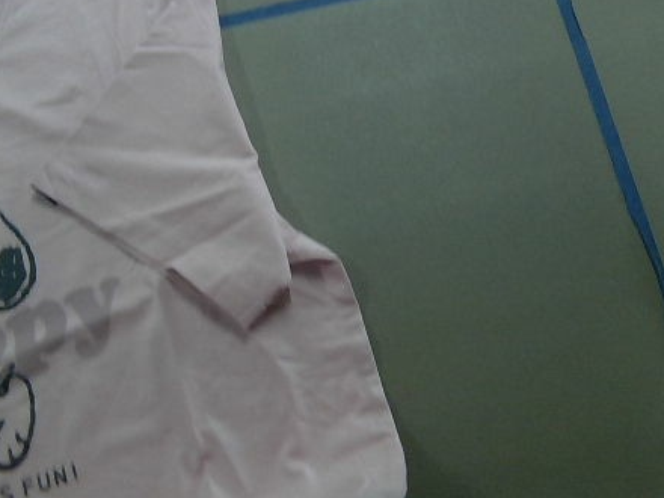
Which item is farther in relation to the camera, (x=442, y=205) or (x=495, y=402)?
(x=442, y=205)

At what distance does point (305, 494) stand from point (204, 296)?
5.10 inches

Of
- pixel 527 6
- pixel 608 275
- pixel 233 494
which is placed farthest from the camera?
pixel 527 6

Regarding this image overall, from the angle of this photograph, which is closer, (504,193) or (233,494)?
(233,494)

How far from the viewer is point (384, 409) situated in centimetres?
40.9

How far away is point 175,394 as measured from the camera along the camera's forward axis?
0.413 metres

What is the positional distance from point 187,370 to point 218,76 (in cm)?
19.5

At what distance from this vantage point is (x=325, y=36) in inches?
18.47

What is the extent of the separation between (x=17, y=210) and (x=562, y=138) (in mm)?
352

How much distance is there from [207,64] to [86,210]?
0.414 feet

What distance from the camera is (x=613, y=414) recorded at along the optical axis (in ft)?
1.339

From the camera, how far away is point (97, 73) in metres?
0.463

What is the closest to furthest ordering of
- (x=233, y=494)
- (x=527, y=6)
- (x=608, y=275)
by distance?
1. (x=233, y=494)
2. (x=608, y=275)
3. (x=527, y=6)

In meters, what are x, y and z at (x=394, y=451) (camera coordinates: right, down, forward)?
(0.036, 0.116, 0.403)

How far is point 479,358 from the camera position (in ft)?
1.368

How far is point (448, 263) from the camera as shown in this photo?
0.431 metres

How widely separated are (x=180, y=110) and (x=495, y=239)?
219mm

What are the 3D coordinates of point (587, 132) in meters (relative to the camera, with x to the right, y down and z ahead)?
(0.163, -0.075, 0.449)

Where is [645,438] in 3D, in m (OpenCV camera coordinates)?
(0.177, 0.107, 0.405)

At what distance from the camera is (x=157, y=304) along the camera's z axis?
426 mm

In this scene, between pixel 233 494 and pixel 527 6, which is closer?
pixel 233 494

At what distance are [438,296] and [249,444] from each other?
142 millimetres

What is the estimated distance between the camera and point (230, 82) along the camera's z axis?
463 mm
